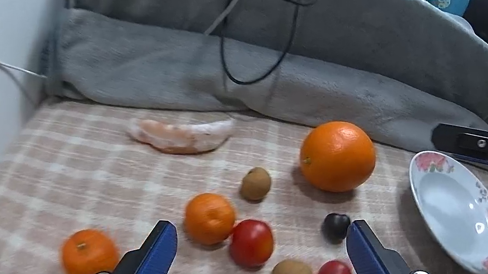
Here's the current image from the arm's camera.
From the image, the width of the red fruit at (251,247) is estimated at 1.1 inches.
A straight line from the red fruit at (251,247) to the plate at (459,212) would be 11.1 inches long.
